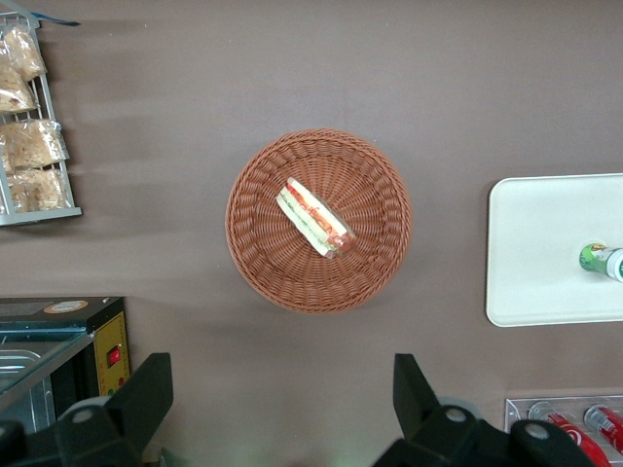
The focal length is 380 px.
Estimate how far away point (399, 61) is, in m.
0.586
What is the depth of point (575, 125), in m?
0.605
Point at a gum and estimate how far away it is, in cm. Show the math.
Location: (598, 260)
Opposite edges: (600, 274), (605, 246)
Size in pixels = √((605 - 600)² + (274 - 246)²) = 28 px
Actual size ≈ 4.7 cm
Distance from the camera = focal length · actual size / size in pixels = 380 · 4.7 / 28 = 63.8 cm
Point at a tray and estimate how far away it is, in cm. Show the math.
Location: (545, 254)
Opposite edges: (554, 176), (554, 324)
Size in pixels = 324 - 176 = 148 px
Actual size ≈ 25.6 cm
Distance from the camera = focal length · actual size / size in pixels = 380 · 25.6 / 148 = 65.7 cm
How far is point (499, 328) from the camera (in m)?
0.660
